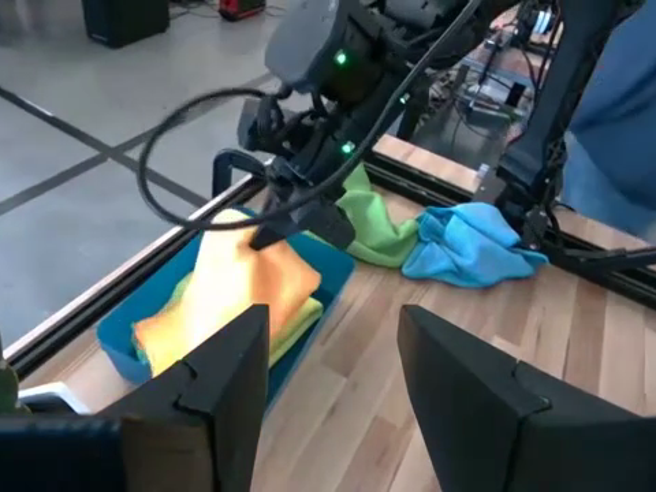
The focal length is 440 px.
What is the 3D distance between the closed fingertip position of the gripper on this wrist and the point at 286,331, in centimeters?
37.1

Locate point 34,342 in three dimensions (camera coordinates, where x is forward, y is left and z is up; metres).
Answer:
(0.444, 0.310, -0.102)

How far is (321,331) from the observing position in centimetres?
54.2

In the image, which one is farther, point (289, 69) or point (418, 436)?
point (418, 436)

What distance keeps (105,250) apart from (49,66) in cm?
180.5

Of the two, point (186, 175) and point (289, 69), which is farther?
point (186, 175)

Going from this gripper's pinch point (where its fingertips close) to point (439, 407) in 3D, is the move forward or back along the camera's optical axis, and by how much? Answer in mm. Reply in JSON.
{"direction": "back", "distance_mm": 26}

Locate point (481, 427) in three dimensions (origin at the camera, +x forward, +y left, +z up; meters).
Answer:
(0.070, -0.024, -0.028)

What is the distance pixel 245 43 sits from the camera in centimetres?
356.8

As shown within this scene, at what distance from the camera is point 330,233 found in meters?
0.416

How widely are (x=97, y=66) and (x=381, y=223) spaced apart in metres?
2.973

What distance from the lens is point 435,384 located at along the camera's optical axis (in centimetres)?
8.6

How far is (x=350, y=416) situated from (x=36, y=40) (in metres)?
3.628

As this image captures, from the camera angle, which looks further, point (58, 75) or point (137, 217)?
point (58, 75)

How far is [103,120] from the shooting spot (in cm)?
239.8

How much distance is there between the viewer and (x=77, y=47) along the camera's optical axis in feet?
9.816

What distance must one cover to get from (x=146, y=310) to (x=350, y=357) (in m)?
0.240

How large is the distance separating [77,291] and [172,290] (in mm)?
1263

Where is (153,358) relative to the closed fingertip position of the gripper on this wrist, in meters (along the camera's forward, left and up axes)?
(0.326, 0.180, -0.094)

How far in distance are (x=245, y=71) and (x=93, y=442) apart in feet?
11.305

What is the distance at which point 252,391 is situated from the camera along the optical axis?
0.081m

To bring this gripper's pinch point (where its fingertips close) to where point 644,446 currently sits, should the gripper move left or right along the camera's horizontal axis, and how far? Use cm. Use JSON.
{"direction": "right", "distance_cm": 2.6}

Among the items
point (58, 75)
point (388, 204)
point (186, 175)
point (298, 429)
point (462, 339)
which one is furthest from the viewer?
point (58, 75)

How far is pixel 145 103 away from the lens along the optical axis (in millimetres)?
2615

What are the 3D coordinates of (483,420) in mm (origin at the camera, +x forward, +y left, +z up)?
(69, -24, -27)

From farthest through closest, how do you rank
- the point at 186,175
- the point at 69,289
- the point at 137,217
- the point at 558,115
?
the point at 186,175 > the point at 137,217 > the point at 69,289 > the point at 558,115

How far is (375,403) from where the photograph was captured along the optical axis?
48.4cm
